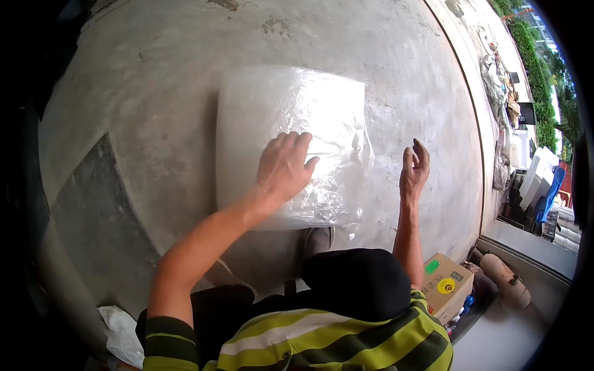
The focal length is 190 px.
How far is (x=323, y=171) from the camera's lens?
0.479 m

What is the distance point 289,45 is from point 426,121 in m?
0.647

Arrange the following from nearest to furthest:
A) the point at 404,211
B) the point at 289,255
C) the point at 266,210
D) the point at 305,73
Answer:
the point at 266,210, the point at 404,211, the point at 305,73, the point at 289,255

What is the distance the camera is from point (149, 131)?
19.03 inches

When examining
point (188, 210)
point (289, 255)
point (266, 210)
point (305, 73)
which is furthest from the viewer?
point (289, 255)

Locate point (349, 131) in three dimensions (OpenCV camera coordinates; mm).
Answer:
(146, -144, 512)

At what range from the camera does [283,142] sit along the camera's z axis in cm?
33.4

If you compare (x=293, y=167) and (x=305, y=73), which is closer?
(x=293, y=167)

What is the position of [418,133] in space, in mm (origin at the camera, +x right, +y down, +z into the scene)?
(509, -203, 667)

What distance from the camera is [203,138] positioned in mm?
512

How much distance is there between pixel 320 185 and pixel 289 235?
224 mm

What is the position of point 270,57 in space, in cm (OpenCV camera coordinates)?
(-8.9, -40.2, 51.5)

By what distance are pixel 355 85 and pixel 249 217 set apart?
46.3 cm

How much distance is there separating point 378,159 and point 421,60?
0.570 meters

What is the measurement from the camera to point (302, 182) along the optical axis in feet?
1.095

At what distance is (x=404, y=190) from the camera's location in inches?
15.03

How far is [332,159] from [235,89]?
31.6 cm

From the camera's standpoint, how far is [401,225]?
15.36 inches

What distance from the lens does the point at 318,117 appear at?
0.465 metres

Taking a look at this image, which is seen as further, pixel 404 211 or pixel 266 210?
pixel 404 211

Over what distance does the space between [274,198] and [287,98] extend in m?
0.263

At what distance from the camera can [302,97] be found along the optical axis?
0.442 metres
